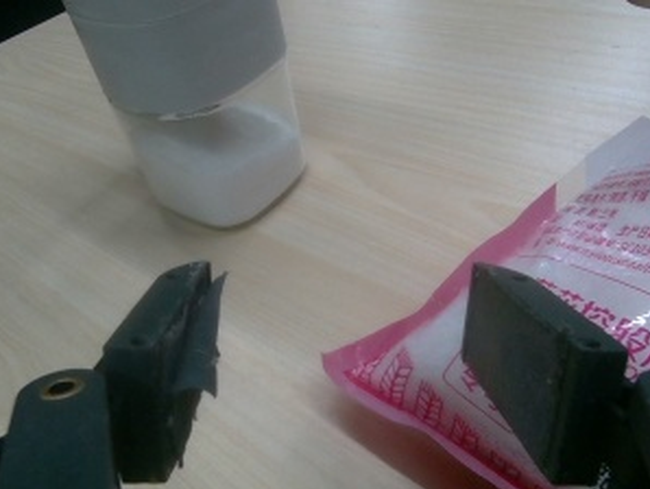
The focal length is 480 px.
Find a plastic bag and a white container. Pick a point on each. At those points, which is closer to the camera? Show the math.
Plastic bag: pixel (642, 252), depth ≈ 11.6 cm
White container: pixel (186, 55), depth ≈ 17.3 cm
Comparison: 11.6 < 17.3
Answer: plastic bag
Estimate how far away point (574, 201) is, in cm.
15.2
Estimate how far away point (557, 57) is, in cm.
29.7
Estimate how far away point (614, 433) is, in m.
0.066
